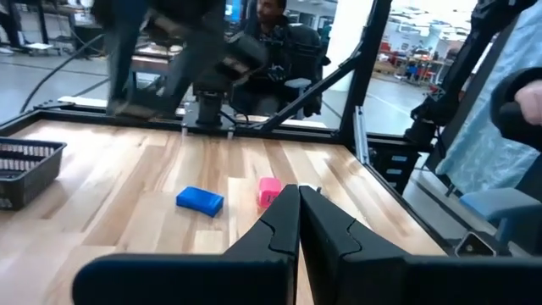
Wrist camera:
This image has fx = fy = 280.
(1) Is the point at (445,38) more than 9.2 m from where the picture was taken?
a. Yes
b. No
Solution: b
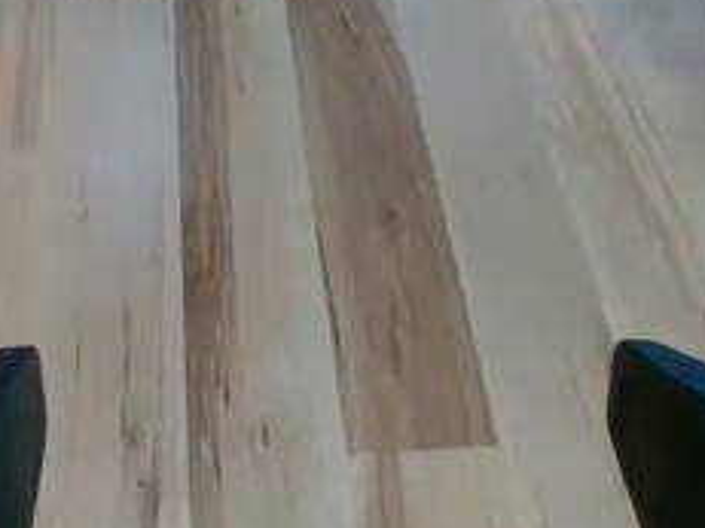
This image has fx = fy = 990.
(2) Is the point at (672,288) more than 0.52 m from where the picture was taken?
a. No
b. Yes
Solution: a
